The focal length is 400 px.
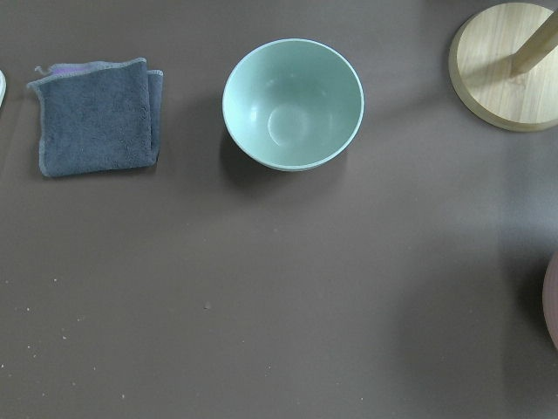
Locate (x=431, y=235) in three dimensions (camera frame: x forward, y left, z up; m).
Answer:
(0.409, -0.153, -0.027)

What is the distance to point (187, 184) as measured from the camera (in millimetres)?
429

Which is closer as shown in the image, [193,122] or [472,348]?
[472,348]

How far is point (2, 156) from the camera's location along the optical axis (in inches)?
17.42

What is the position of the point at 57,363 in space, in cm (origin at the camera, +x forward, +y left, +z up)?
(39.6, 22.0, -15.3)

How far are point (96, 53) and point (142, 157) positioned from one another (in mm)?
151

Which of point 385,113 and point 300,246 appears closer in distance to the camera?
point 300,246

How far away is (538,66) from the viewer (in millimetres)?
430

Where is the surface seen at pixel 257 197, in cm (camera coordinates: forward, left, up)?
(42.3, 2.4, 1.1)

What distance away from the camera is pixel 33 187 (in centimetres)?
43.4

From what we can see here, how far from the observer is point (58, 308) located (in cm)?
40.7

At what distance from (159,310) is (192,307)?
3.3 cm

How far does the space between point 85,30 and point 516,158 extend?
50.3cm

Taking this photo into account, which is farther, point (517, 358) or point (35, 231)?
point (35, 231)

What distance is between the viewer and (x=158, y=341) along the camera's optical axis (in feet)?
1.302

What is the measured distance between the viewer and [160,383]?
38.9 cm

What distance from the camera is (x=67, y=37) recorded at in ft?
1.543

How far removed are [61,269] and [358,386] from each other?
320 mm

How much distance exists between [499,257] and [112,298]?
390mm

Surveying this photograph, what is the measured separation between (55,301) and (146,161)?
169 mm

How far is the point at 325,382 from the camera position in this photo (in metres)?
0.384
